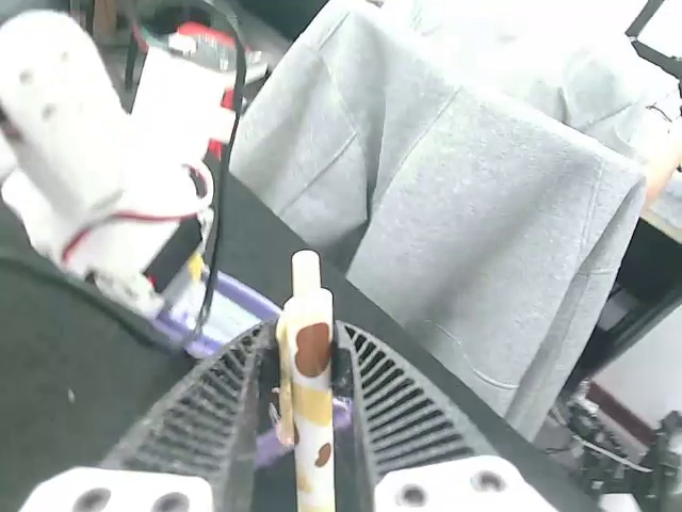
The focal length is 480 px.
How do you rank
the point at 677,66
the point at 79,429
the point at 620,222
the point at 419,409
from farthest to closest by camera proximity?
the point at 677,66 → the point at 620,222 → the point at 79,429 → the point at 419,409

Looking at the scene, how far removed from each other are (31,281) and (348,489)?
12.44 inches

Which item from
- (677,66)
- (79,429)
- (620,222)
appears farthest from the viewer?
(677,66)

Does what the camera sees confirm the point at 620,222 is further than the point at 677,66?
No

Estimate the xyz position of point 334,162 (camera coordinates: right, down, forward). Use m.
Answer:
(0.000, -0.110, 0.606)

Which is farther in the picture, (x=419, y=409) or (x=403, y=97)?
(x=403, y=97)

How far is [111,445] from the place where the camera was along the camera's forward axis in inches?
13.45

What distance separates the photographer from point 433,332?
66.1 cm

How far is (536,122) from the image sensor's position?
50.5 cm

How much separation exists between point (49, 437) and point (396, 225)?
41.5 centimetres

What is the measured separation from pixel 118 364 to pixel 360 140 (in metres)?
0.362

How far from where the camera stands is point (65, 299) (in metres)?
0.414

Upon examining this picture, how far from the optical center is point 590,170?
0.504 m

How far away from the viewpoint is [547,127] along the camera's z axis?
50.3 centimetres

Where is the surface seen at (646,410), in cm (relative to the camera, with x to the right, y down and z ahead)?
(89.2, 45.7, 138.4)

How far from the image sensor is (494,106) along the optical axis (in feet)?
1.678

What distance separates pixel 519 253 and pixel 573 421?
97.0 cm

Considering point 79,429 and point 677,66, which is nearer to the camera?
point 79,429

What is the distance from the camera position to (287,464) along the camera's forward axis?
1.224 feet

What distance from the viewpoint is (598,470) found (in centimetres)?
113.9

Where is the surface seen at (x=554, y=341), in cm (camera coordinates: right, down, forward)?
(27.1, 11.3, 59.8)

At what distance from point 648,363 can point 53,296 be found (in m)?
1.510

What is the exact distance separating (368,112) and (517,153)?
0.175m
